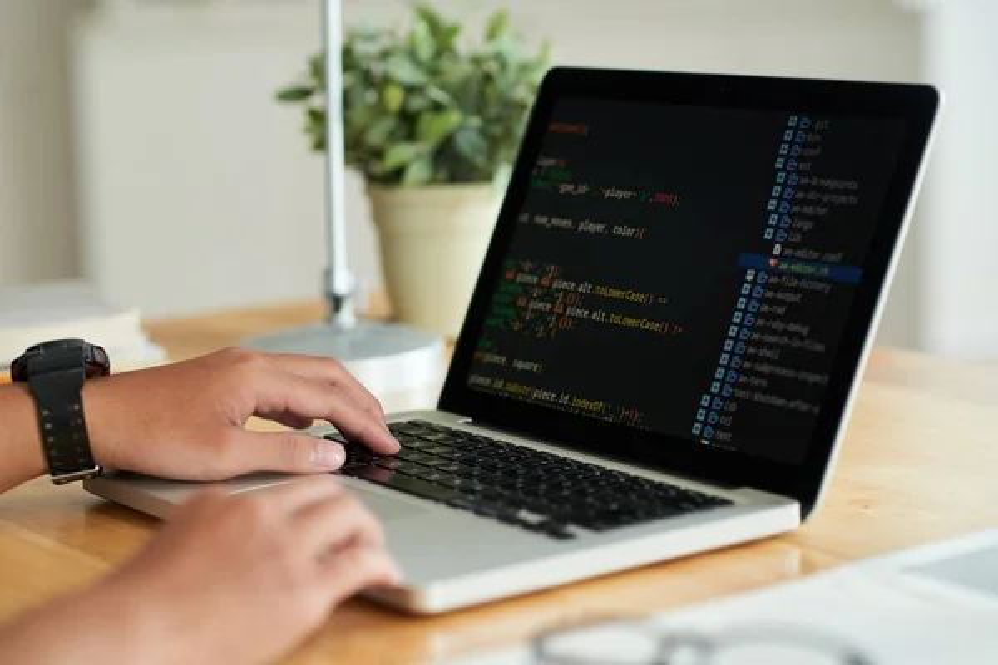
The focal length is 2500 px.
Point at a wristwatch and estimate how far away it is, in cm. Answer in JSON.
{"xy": [62, 401], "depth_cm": 133.4}
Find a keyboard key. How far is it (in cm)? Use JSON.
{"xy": [403, 482], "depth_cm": 127.1}
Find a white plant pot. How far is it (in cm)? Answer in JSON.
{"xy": [433, 248], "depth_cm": 183.4}
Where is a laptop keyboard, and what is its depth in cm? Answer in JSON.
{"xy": [516, 481], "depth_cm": 125.9}
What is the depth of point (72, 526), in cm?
129.1
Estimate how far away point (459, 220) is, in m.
1.83
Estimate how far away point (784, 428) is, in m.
1.25
